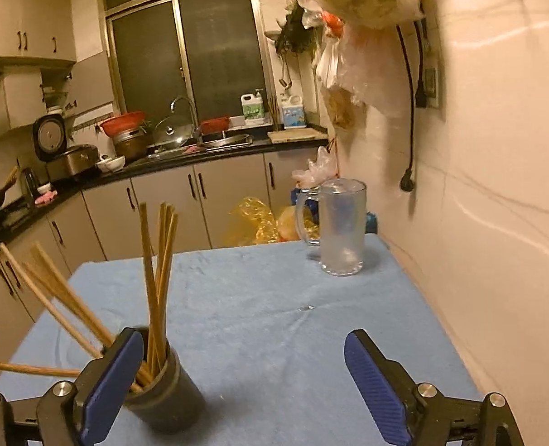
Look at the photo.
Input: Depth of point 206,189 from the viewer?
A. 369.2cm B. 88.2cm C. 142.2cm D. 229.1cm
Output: C
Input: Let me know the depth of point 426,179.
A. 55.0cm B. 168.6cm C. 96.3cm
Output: A
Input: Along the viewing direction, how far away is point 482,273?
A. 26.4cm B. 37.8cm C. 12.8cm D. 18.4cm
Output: B
